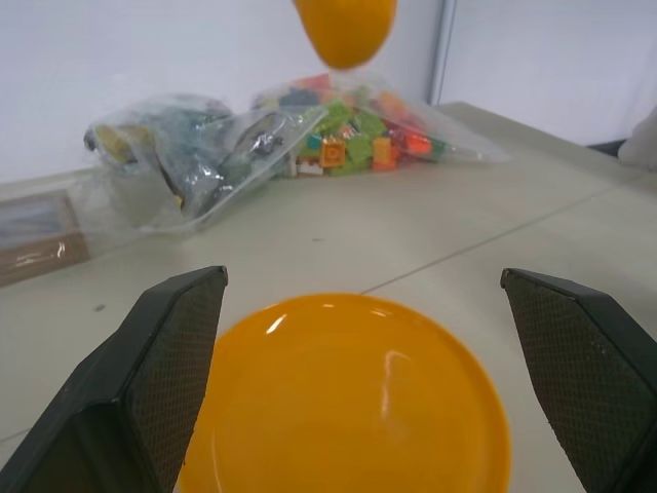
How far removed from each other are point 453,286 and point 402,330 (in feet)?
0.285

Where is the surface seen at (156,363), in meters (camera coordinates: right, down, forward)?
(-0.027, 0.018, 0.064)

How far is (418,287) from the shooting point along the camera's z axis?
1.218 ft

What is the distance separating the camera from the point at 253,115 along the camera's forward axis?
455mm

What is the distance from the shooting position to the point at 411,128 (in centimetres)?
58.2

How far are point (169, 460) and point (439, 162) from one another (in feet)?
1.935

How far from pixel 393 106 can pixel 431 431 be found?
0.527m

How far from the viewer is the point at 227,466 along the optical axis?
22.6cm

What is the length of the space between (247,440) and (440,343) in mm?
151

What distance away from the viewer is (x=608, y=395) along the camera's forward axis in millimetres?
65

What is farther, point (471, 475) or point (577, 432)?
point (471, 475)

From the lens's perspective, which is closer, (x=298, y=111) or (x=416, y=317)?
(x=416, y=317)

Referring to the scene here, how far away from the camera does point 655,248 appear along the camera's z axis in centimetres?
43.7

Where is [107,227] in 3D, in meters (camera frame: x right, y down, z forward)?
(-0.237, -0.023, 0.434)

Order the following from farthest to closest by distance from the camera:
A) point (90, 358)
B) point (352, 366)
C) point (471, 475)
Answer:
1. point (352, 366)
2. point (471, 475)
3. point (90, 358)

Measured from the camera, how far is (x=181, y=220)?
1.382ft

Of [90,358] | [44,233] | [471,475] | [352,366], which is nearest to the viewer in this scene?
[90,358]

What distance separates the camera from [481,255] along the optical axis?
416mm

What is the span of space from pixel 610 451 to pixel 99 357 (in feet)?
0.270

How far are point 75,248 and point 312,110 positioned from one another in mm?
282

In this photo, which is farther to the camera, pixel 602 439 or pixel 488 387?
pixel 488 387

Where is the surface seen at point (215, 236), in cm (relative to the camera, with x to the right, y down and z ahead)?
(-12.1, -1.3, 43.7)

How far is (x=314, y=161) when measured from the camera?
21.64 inches
